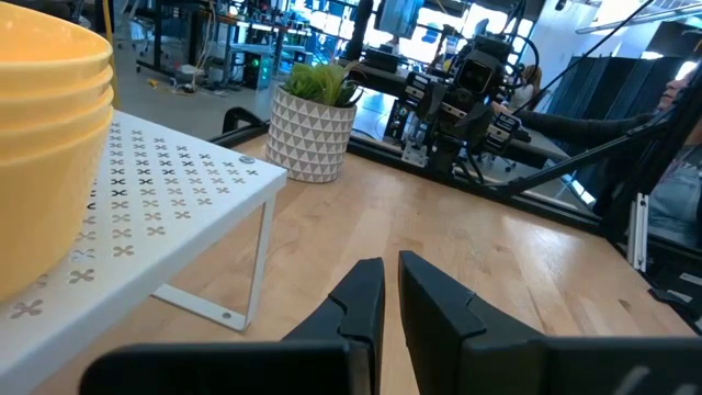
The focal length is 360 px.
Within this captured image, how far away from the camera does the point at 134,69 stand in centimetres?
419.6

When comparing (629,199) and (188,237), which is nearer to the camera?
(188,237)

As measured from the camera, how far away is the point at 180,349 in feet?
0.117

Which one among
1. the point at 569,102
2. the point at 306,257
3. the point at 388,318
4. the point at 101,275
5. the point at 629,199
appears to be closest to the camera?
the point at 101,275

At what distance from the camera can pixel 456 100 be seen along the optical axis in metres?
0.537

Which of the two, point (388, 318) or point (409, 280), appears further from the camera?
point (388, 318)

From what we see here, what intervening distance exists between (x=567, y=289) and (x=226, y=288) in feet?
1.420

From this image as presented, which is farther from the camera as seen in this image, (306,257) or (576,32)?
(576,32)

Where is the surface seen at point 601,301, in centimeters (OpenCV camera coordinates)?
(32.9, 13.3, 46.6)

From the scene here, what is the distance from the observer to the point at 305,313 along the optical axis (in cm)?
30.3

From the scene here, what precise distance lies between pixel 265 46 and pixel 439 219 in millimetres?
4771

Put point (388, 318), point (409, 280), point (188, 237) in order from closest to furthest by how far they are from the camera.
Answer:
point (409, 280) < point (188, 237) < point (388, 318)

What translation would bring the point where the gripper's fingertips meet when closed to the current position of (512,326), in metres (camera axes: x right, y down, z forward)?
(0.018, 0.003, -0.048)

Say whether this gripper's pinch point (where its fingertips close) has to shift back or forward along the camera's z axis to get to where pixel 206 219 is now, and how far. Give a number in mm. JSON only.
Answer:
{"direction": "forward", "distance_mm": 48}

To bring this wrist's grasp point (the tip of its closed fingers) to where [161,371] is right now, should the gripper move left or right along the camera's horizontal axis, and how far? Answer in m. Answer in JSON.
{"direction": "left", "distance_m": 0.030}

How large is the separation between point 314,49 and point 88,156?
495.2 centimetres

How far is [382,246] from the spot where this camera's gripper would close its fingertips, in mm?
334

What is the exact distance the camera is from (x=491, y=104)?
1.726 ft

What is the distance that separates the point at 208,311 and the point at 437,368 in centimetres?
24.6

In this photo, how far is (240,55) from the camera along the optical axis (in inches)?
185.98

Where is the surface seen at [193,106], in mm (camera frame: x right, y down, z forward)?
(-1652, -967, 3638)

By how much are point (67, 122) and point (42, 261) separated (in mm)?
44

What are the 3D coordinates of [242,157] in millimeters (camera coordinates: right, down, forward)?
(-71, -28, 226)

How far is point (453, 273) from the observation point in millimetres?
427

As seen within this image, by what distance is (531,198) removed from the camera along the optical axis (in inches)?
30.87

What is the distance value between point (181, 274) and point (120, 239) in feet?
0.616

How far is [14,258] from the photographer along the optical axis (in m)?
0.093
